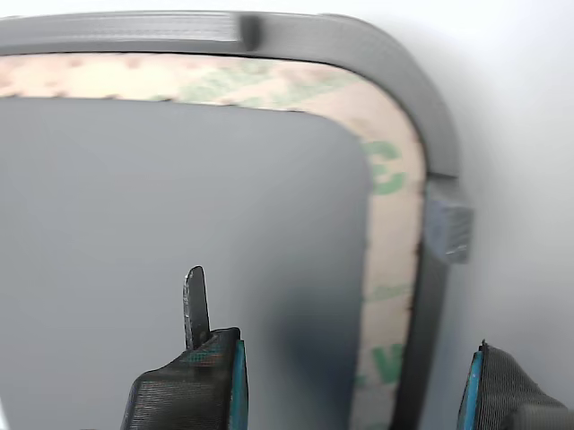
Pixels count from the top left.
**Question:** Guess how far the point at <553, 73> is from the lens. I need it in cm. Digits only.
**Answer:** 16.6

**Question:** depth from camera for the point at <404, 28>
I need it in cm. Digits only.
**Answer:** 16.7

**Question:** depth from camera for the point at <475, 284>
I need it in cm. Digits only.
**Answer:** 19.6

